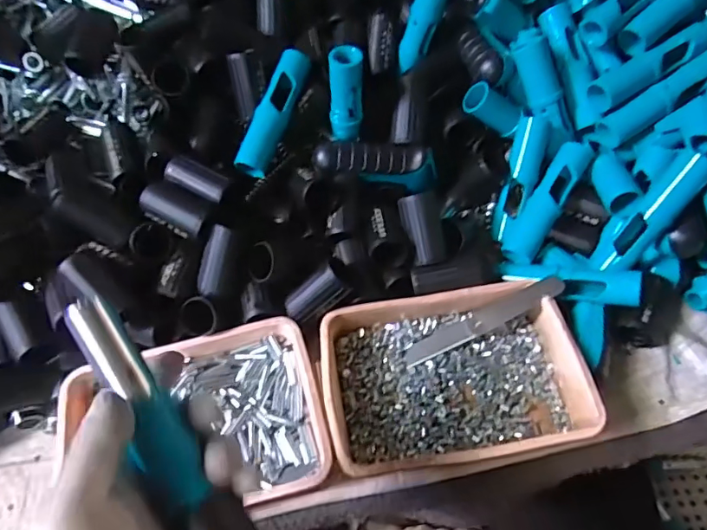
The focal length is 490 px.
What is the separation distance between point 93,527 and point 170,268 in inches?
9.47

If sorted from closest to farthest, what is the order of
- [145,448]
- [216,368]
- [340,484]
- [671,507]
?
[145,448] → [340,484] → [216,368] → [671,507]

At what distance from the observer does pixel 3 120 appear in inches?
19.16

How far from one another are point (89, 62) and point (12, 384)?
1.029ft

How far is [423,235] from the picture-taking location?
0.43 m

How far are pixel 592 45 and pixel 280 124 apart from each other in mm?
316

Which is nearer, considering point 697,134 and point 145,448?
point 145,448

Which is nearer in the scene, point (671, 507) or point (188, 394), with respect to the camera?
point (188, 394)

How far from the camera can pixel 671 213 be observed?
42.0 cm

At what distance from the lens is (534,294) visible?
43.5 cm

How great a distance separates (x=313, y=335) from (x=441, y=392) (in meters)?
0.12

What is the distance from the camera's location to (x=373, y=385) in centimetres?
42.0

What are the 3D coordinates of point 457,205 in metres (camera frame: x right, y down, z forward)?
(0.108, -0.062, 0.523)

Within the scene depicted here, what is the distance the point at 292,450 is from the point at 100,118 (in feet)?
1.33

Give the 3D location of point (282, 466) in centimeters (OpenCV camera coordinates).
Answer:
(-5.5, 15.7, 37.8)

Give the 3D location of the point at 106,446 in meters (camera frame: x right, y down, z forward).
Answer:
(-0.109, 0.080, 0.211)

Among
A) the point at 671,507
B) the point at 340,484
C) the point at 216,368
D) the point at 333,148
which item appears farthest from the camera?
the point at 671,507

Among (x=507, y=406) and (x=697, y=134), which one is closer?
(x=507, y=406)

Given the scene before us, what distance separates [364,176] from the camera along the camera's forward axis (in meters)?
0.47

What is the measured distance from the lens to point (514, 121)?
1.652ft

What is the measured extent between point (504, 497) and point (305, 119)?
39.5cm

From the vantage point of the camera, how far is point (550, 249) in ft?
1.55

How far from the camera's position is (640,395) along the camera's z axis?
42.7 centimetres
